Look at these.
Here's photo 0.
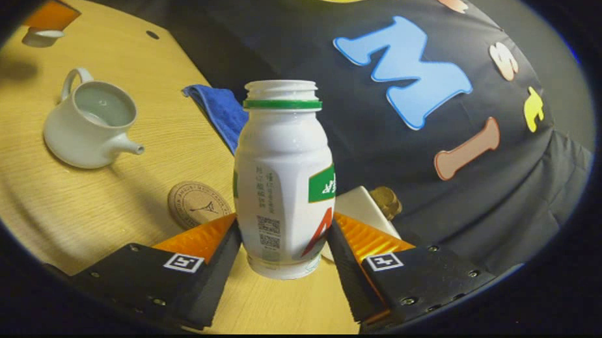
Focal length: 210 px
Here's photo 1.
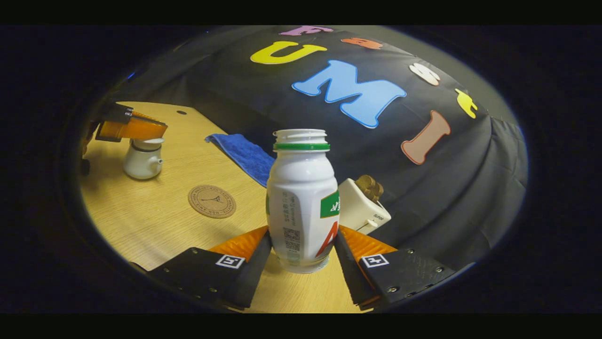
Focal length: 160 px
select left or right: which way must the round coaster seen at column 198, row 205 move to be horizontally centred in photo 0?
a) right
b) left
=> a) right
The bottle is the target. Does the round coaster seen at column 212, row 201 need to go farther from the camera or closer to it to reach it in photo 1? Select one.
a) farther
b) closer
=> b) closer
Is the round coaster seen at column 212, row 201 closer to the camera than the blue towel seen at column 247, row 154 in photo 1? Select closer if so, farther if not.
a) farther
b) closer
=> b) closer
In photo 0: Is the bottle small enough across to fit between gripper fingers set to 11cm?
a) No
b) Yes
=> b) Yes
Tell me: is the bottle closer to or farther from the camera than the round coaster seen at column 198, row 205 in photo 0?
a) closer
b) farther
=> a) closer
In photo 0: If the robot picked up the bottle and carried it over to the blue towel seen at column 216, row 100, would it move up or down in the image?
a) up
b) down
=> a) up
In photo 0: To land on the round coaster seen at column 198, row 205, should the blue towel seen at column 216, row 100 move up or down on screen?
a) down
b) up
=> a) down
